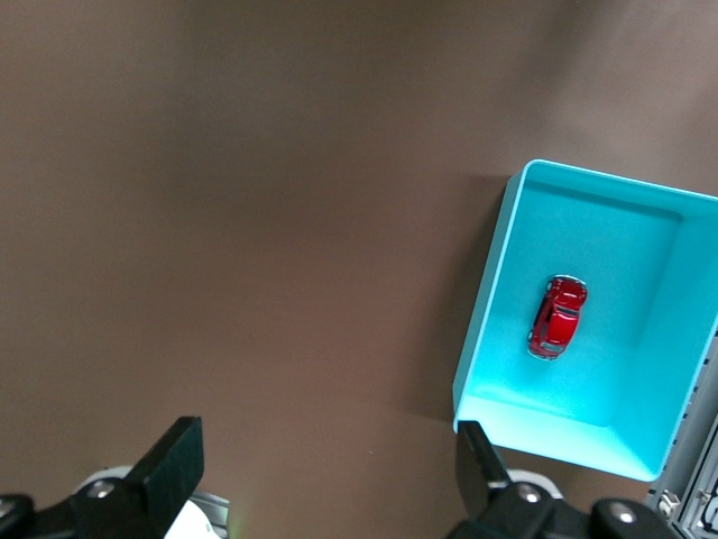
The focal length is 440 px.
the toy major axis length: 10.2cm
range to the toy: 50.1cm
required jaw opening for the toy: 4.6cm
